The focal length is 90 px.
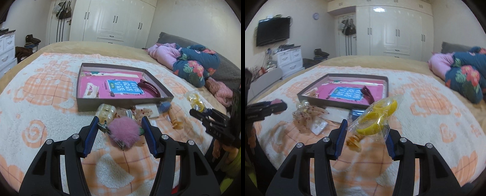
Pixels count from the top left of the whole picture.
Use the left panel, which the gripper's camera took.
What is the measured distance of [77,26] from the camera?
1774 millimetres

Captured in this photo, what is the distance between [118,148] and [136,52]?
128.2cm

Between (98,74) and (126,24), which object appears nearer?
(98,74)

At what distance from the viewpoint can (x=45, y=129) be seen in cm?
13.1

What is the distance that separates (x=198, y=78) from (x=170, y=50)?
0.486m

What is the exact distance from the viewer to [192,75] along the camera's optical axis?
1.990ft

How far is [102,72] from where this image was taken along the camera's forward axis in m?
0.392

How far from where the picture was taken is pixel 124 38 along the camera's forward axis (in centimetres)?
240.5

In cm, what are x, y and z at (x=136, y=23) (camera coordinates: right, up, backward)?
(49.5, 223.2, -215.8)

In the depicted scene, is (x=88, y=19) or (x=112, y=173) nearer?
(x=112, y=173)

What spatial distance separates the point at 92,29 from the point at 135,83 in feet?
8.338

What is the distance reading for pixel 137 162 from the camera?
0.436ft

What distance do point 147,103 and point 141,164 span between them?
16.3 centimetres

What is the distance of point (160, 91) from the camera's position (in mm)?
354

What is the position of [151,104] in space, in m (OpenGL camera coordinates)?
(0.086, -0.019, -0.255)

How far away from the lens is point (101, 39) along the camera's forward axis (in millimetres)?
2245

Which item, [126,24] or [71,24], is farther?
[126,24]
